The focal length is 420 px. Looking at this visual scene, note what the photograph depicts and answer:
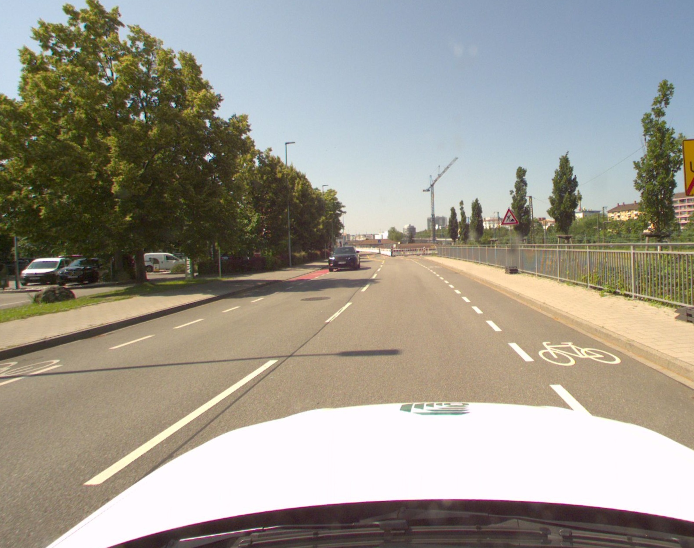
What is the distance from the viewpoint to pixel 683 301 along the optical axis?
724 cm

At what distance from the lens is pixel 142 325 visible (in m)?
10.7

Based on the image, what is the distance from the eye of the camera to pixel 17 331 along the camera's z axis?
9959mm

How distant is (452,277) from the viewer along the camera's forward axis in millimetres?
19671

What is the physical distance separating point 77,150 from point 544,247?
17.3 metres

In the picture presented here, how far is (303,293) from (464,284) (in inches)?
235

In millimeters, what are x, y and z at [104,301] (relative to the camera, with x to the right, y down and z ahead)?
(-7039, 753, 14559)

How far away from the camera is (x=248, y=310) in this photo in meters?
11.9

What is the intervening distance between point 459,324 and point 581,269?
20.8ft

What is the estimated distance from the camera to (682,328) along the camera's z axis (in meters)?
5.71

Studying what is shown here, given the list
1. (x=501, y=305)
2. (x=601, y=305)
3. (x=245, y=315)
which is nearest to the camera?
(x=601, y=305)

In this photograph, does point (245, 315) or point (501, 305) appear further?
point (245, 315)

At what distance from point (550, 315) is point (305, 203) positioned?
39426mm

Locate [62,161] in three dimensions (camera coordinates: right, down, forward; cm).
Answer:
(-943, -389, 1646)

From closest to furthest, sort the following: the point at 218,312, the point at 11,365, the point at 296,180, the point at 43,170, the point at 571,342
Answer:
the point at 571,342, the point at 11,365, the point at 218,312, the point at 43,170, the point at 296,180

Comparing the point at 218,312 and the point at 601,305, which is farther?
the point at 218,312

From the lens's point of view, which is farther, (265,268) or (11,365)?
(265,268)

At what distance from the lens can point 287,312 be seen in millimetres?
10731

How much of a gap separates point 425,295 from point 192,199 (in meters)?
10.1

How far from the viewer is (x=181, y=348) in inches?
296

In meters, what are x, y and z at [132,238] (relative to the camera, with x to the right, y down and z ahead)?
(-7.76, -1.38, 17.80)

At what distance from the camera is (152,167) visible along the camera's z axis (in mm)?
19968

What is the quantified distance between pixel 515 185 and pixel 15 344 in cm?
2275
